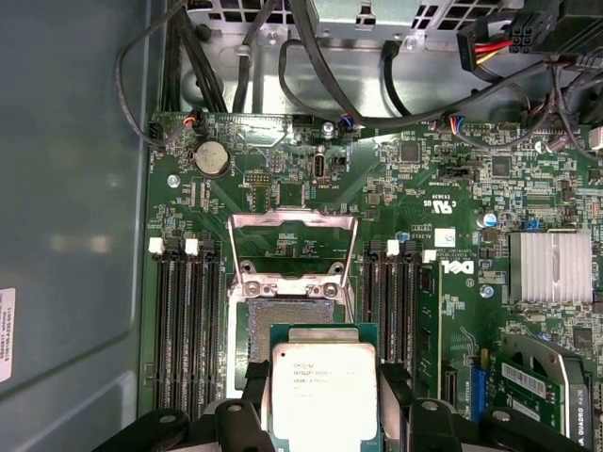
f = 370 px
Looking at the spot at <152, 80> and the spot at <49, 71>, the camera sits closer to the spot at <49, 71>.
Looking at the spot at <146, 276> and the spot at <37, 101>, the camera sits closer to the spot at <37, 101>.
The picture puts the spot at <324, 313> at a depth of 0.22 m.
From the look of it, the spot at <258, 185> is 0.23 m from the camera.
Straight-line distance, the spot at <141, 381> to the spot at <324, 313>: 0.12 m.
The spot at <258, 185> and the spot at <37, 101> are 0.12 m apart.
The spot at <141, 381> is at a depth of 0.22 m.
